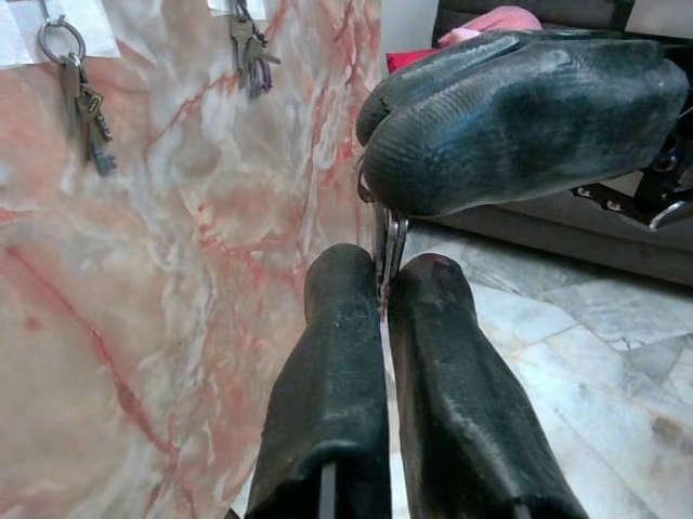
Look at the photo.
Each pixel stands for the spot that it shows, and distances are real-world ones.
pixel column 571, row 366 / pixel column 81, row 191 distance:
46.0 inches.
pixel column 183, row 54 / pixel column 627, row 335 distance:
52.2 inches.
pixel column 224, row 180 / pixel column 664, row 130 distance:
17.0 inches.
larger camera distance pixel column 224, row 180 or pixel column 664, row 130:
Pixel column 224, row 180.
